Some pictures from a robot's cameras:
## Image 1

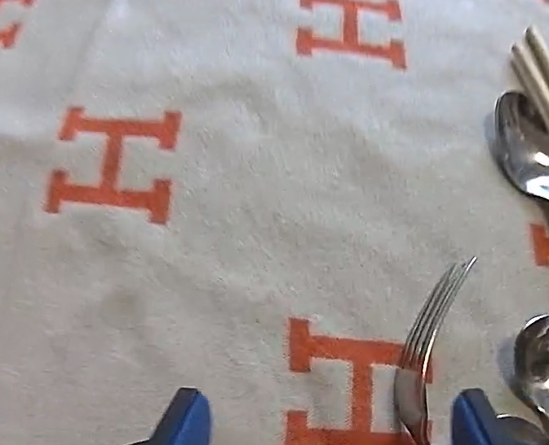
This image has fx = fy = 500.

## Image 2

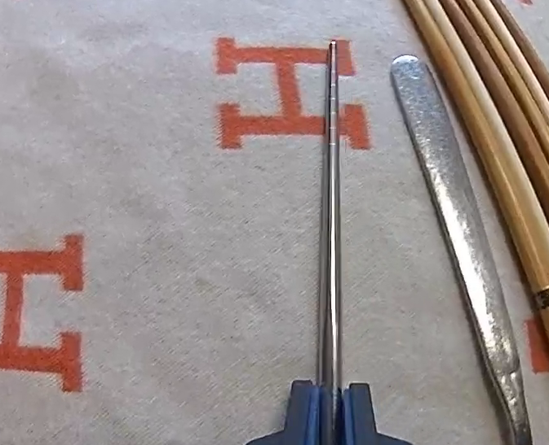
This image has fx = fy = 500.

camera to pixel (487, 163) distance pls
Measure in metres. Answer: Approx. 0.149 meters
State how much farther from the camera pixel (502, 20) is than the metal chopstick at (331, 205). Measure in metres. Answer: Approx. 0.026 meters
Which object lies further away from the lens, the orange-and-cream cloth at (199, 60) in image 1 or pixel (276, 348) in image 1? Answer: The orange-and-cream cloth at (199, 60) in image 1
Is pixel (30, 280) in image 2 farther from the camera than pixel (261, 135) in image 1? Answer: No
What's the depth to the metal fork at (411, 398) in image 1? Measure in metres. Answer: Approx. 0.142 meters
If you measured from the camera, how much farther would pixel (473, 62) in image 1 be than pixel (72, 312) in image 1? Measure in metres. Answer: Approx. 0.046 meters
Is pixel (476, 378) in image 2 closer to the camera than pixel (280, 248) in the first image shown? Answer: Yes
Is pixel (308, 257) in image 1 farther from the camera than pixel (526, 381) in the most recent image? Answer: Yes
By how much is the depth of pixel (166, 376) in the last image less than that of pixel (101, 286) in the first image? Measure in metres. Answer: 0.027 meters
